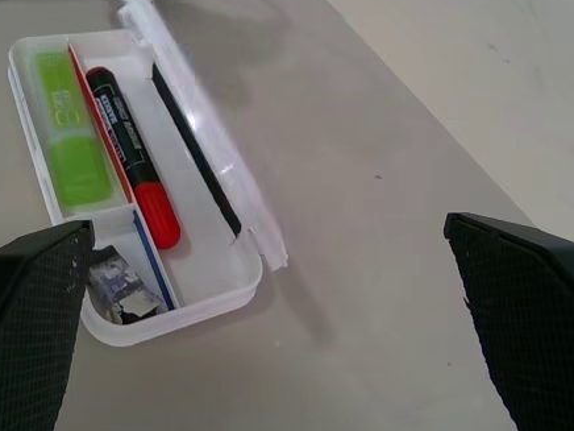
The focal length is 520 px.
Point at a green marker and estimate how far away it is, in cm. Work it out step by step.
Pixel: (74, 150)
Endpoints: (46, 132), (91, 122)
Size in pixels = sqrt((91 - 46)^2 + (132 - 122)^2) = 46 px
Actual size: about 2.5 cm
Depth = focal length * actual size / size in pixels = 520 * 2.5 / 46 = 28.3 cm
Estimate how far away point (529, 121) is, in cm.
41.6
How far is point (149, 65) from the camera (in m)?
0.33
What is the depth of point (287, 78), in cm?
37.7
